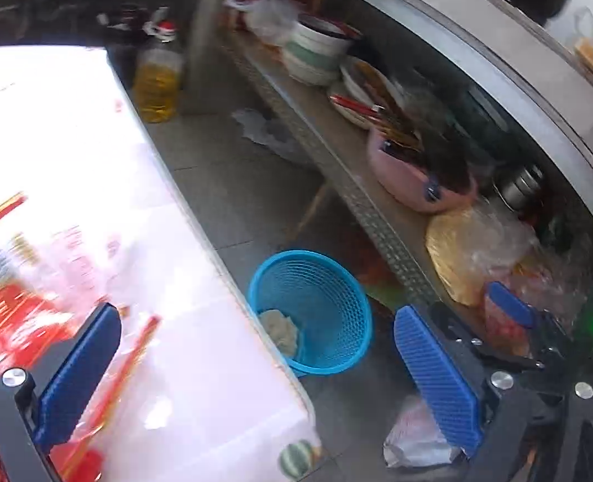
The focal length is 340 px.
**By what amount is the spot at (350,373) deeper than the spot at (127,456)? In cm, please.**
65.1 centimetres

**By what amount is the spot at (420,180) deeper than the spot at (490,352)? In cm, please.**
38.2 centimetres

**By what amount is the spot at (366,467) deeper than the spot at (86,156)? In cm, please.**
39.8 centimetres

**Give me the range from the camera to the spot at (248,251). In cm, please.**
89.5 centimetres

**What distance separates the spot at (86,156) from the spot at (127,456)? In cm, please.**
26.5 centimetres

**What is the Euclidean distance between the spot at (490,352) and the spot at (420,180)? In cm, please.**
43.1 centimetres

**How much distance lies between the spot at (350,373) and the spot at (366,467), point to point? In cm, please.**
25.1 centimetres

